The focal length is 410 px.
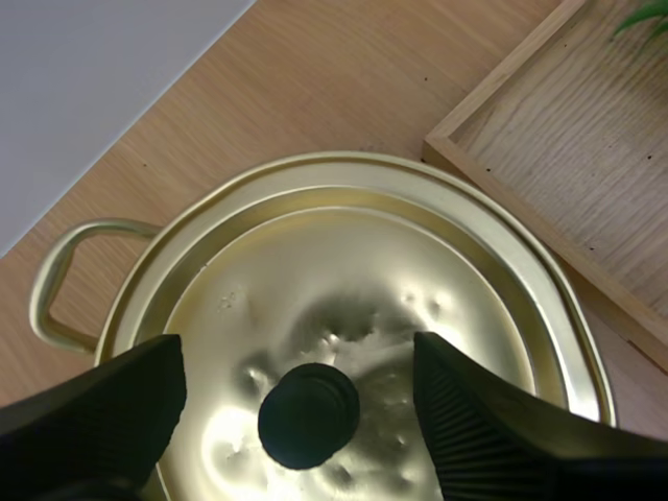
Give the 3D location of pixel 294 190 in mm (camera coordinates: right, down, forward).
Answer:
(-17, -21, 145)

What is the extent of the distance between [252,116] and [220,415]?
0.167 metres

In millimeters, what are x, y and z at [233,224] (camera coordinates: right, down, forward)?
(-39, -9, 148)

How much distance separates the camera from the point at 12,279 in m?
0.245

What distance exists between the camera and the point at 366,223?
143mm

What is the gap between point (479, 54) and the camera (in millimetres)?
219

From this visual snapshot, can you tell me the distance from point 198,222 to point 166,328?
41 mm

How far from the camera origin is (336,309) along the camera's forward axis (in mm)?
137

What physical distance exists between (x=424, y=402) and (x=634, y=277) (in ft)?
0.442

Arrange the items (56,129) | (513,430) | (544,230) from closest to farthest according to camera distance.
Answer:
(513,430) < (544,230) < (56,129)

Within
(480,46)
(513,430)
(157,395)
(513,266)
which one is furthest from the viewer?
(480,46)

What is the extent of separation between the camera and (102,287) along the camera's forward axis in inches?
9.22

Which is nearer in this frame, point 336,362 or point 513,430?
point 513,430

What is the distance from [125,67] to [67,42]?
5.3cm

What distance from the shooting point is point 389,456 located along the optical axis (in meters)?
0.125

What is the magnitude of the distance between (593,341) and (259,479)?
0.374 feet

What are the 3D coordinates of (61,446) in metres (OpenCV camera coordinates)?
(-0.047, 0.033, 0.068)

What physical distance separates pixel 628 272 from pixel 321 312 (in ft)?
0.468

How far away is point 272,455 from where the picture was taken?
0.346 feet

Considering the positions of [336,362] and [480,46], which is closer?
[336,362]

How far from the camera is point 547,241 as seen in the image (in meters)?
0.175

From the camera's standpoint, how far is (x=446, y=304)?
132 millimetres

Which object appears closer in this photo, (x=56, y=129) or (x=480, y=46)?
(x=480, y=46)
